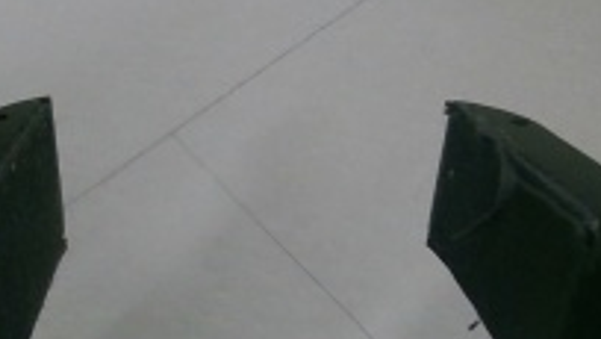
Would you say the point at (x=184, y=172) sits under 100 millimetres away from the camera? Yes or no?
No
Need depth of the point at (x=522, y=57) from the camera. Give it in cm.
The depth is 19.6 centimetres.
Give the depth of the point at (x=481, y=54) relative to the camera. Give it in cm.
Its depth is about 19.5 centimetres.
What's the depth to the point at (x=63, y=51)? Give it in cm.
I'd estimate 17.2 centimetres.
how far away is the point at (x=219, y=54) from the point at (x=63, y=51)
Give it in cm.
It's about 4.4 centimetres.
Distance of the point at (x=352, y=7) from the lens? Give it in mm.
It's about 197 millimetres away.
